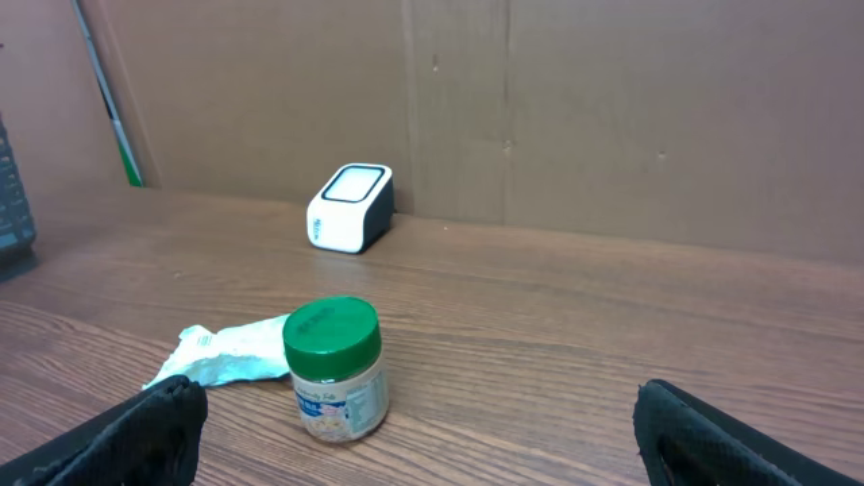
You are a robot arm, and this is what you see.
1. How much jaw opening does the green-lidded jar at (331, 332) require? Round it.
Approximately 6 cm.
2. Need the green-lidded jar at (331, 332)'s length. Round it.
Approximately 10 cm.
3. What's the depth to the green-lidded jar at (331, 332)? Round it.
Approximately 29 cm.
